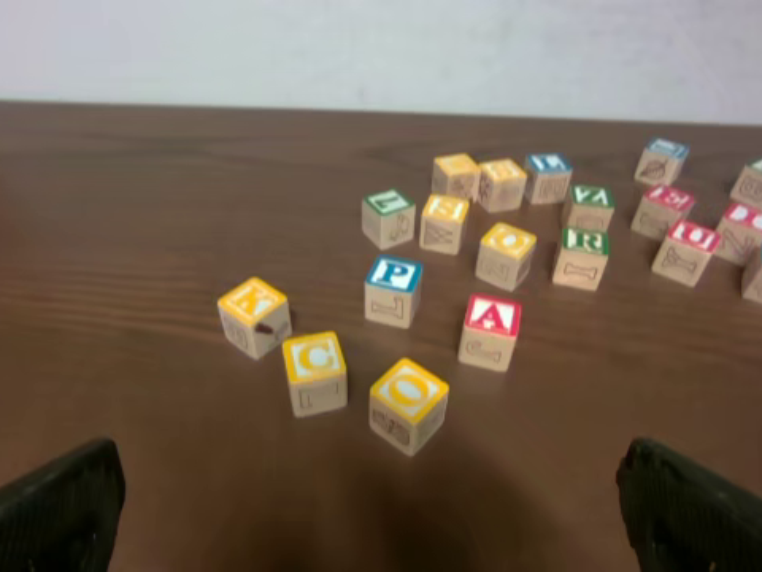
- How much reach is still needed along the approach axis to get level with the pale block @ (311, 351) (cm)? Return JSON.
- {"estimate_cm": 15.8}
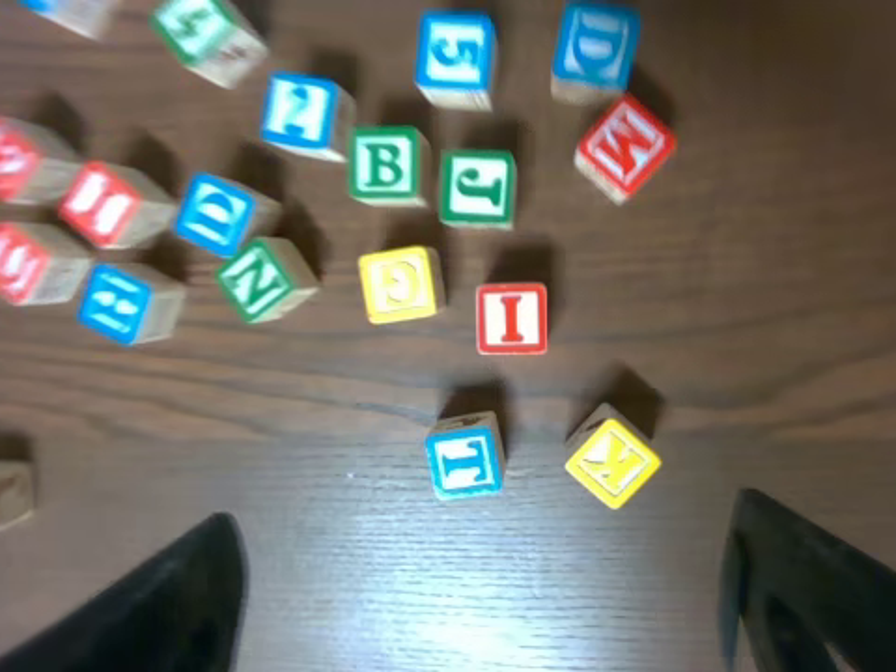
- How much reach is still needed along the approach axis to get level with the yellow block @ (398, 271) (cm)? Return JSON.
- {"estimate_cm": 17.8}
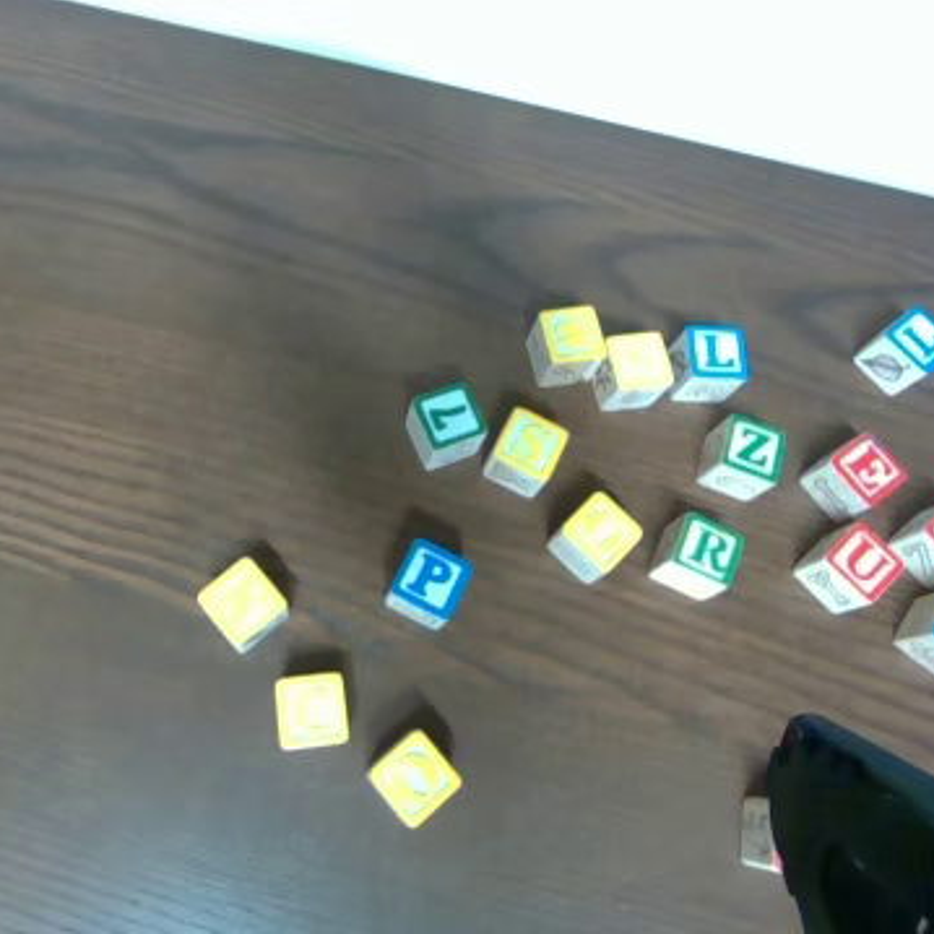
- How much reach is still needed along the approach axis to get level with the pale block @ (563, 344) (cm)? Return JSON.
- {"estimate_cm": 34.9}
